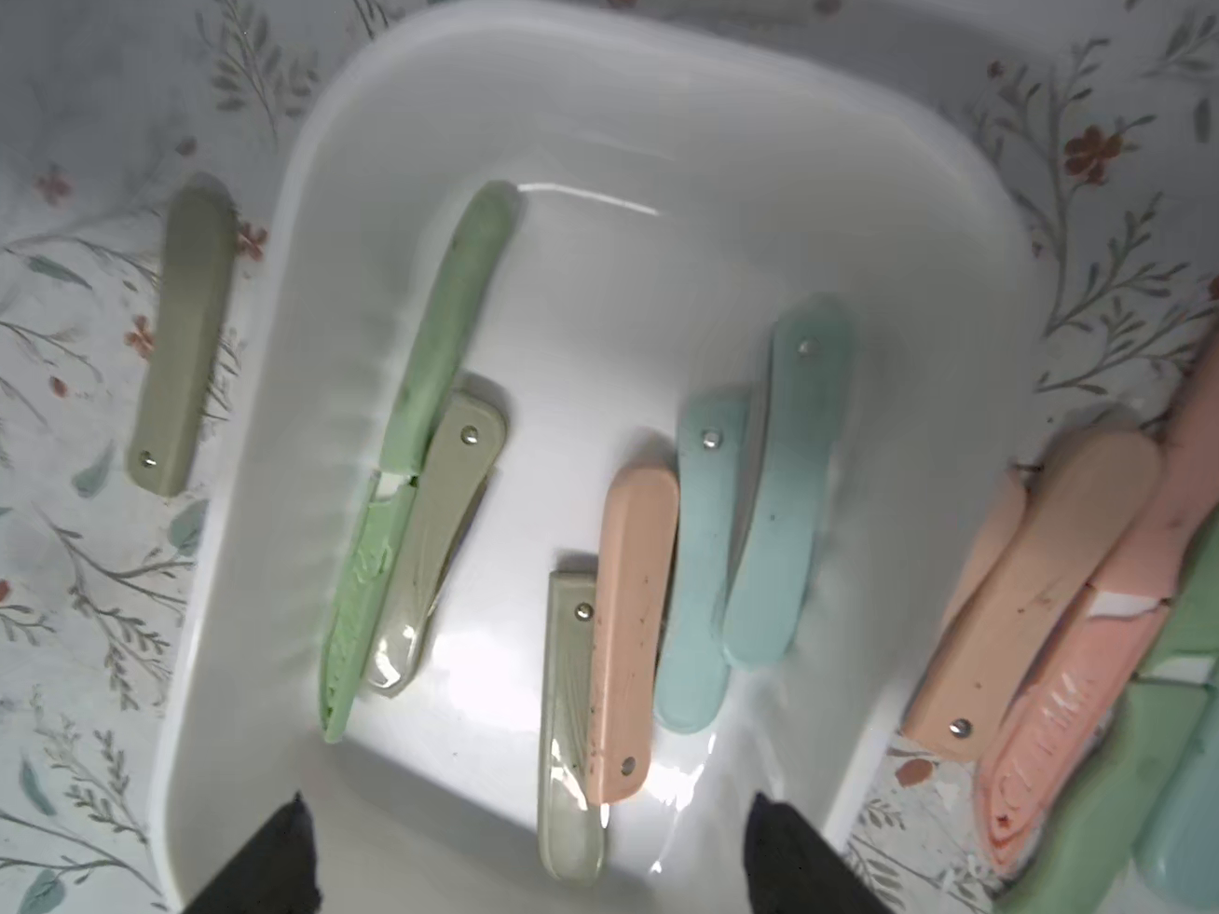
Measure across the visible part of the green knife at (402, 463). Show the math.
Actual span ≈ 17.3 cm
Opposite edges: (320, 709), (498, 181)
Span in the image = √((498 - 320)² + (709 - 181)²) = 557 px
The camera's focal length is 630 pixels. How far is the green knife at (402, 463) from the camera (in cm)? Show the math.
Distance from the camera = focal length · actual span / span in the image = 630 · 17.3 / 557 = 19.6 cm
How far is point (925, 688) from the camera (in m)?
0.185
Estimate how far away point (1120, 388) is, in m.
0.172
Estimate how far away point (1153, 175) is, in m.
0.165
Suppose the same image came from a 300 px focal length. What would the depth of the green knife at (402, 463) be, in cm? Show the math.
Distance from the camera = focal length · actual span / span in the image = 300 · 17.3 / 557 = 9.3 cm
